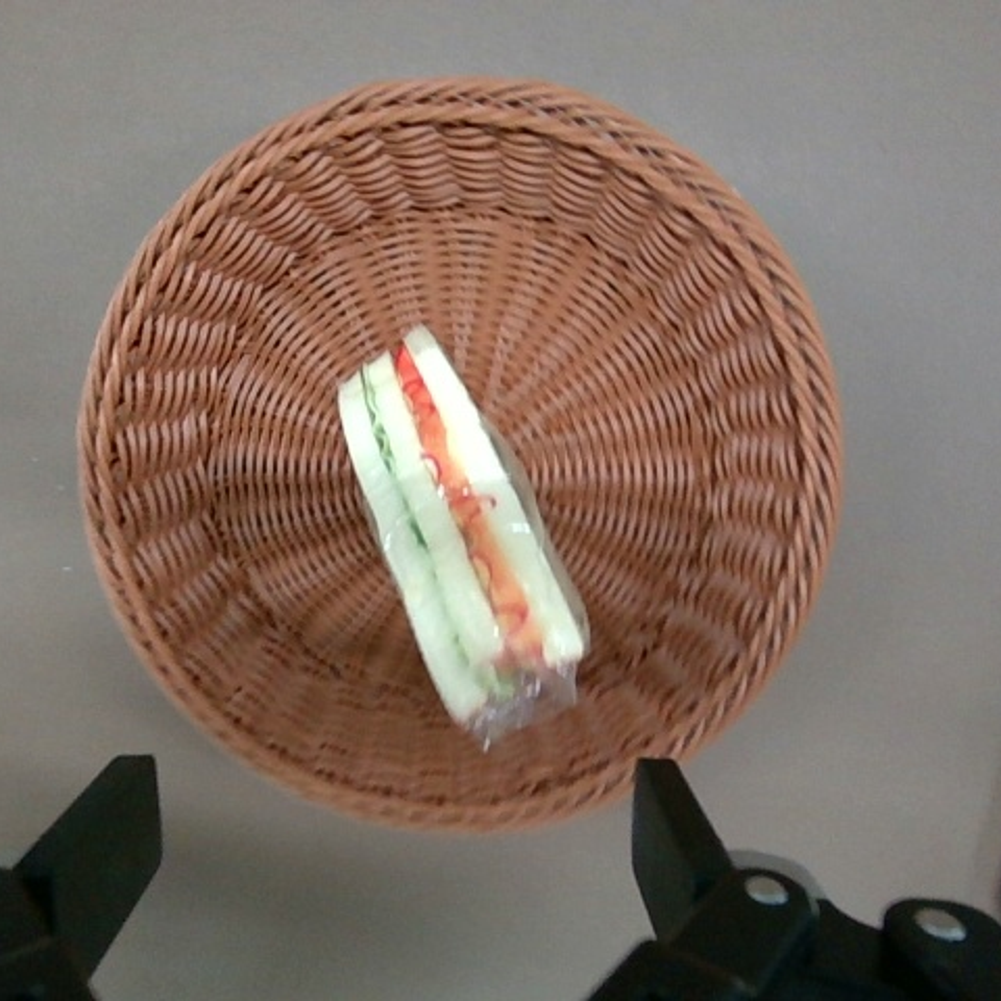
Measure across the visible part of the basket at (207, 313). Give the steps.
True span ≈ 29.1 cm
Opposite edges: (129, 638), (792, 267)
Apparent span = √((792 − 129)² + (638 − 267)²) = 760 px
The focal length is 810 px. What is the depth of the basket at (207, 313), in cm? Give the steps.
Depth = focal length × true span ÷ apparent span = 810 × 29.1 ÷ 760 = 31.0 cm
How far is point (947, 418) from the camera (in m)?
0.353
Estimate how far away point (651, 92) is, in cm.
33.0
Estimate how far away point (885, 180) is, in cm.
33.4
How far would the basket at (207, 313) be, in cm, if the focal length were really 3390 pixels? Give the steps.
Depth = focal length × true span ÷ apparent span = 3390 × 29.1 ÷ 760 = 129.8 cm
